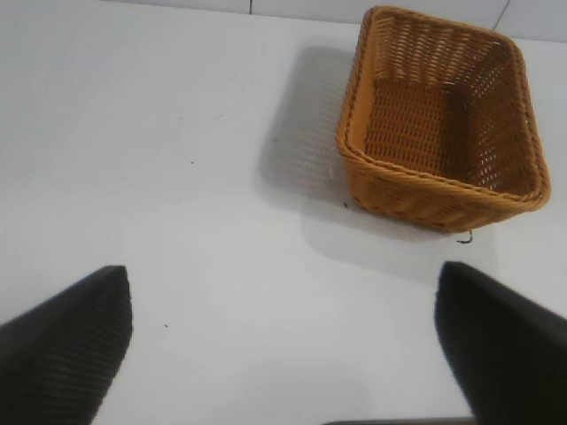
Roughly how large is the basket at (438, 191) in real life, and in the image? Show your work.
Physical size: about 19.5 cm
Edge pixels: (343, 101), (542, 149)
Size in pixels = sqrt((542 - 343)^2 + (149 - 101)^2) = 205 px
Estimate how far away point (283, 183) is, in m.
0.482
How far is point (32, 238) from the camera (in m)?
0.399
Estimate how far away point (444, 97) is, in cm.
59.3
